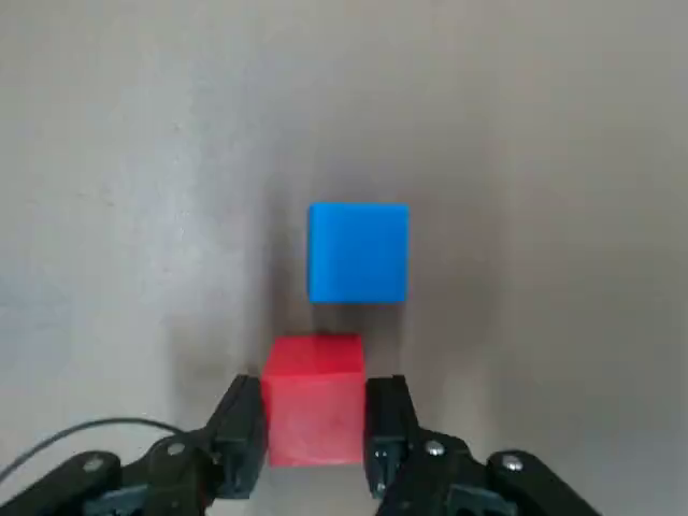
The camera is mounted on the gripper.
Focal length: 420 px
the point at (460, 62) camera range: 18.0 cm
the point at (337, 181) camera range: 17.8 cm
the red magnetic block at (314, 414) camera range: 13.1 cm
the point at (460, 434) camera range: 19.4 cm
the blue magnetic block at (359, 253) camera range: 14.5 cm
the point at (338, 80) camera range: 17.4 cm
